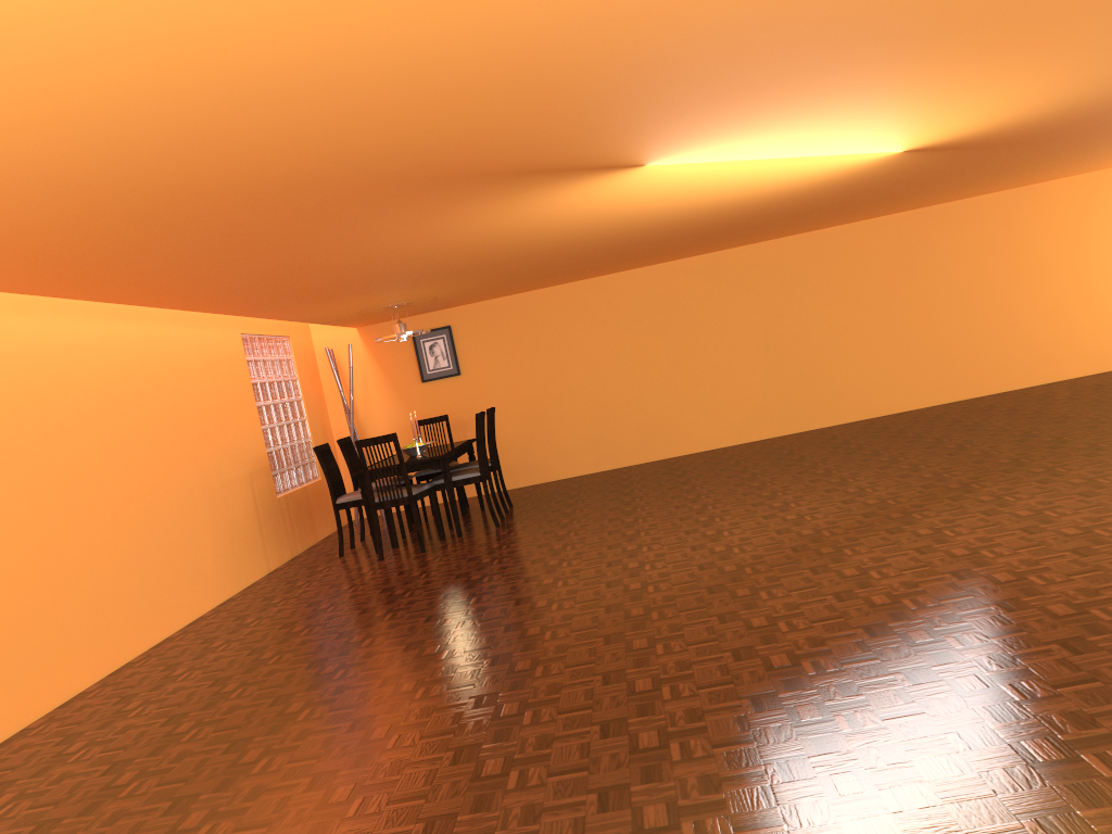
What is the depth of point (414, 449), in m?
7.07
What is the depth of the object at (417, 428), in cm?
737.7
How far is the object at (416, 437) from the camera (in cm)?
683.2
